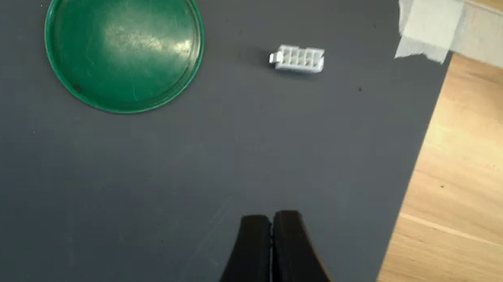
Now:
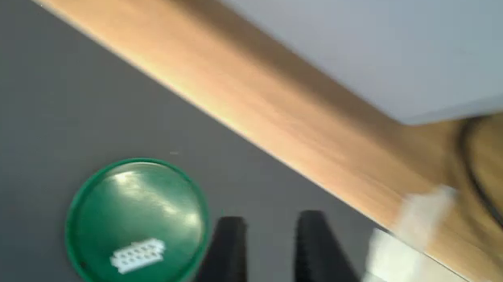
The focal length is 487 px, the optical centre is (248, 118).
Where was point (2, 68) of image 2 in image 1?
out of view
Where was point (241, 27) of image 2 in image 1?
out of view
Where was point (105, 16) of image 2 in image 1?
out of view
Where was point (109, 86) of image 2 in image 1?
out of view
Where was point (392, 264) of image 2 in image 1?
[429, 22]
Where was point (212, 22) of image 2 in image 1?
out of view
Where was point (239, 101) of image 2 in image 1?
out of view
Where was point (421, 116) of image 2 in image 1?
out of view
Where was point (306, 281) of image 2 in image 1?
on the gripper
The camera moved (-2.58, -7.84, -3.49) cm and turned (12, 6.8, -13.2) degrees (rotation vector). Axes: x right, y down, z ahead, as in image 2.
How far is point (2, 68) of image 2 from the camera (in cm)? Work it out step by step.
Match in image 1: out of view, so can't triangulate
Depth ≈ 31.4 cm
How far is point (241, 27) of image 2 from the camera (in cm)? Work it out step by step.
Match in image 1: out of view, so can't triangulate
Depth ≈ 36.0 cm
